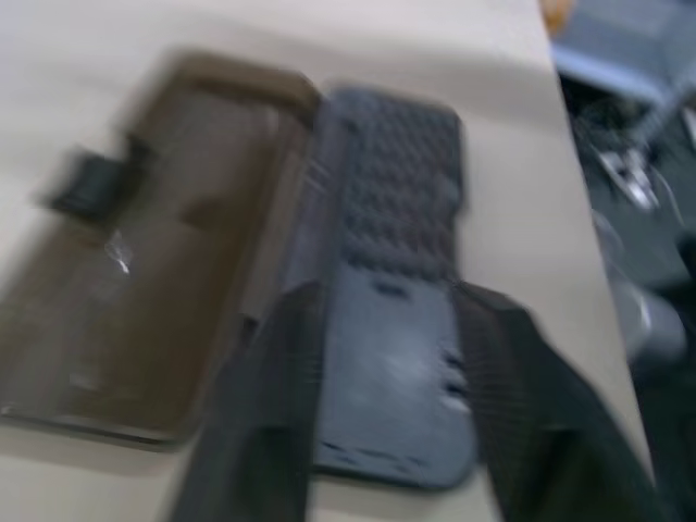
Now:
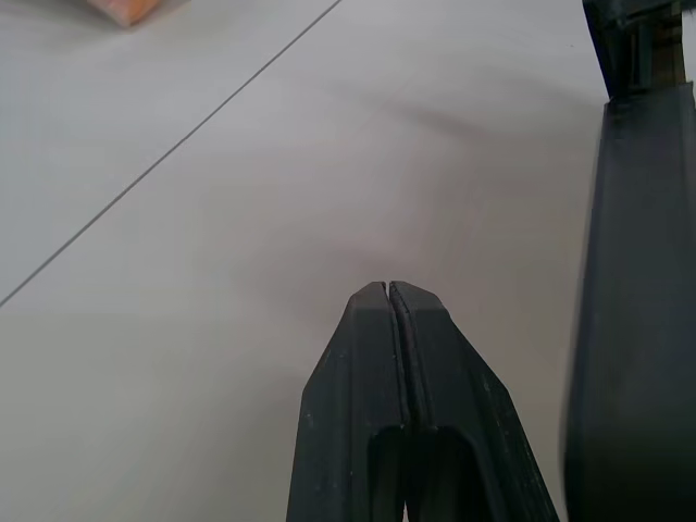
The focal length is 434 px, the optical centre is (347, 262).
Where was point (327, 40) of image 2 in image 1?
out of view
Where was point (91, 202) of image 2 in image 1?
out of view
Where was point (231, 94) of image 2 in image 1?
out of view
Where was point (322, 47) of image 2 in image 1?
out of view
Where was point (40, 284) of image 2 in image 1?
out of view
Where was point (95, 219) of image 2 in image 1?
out of view
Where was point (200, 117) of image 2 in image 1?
out of view
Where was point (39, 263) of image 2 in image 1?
out of view
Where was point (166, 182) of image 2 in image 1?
out of view
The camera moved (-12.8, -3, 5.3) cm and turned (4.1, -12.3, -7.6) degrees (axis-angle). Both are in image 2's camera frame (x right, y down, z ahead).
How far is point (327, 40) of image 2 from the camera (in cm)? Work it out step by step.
In image 1: out of view, so can't triangulate
Estimated depth ≈ 24.5 cm
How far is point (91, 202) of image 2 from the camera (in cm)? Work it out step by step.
In image 1: out of view, so can't triangulate
Estimated depth ≈ 16.3 cm
